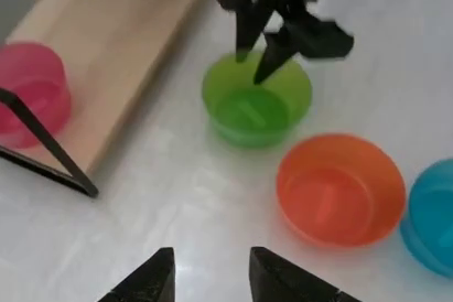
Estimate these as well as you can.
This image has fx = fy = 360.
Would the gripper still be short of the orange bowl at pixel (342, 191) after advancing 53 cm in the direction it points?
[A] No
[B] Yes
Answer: [A]
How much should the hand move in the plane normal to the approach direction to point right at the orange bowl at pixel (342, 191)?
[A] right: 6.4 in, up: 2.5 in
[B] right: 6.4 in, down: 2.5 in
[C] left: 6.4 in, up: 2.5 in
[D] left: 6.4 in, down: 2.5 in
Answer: [B]
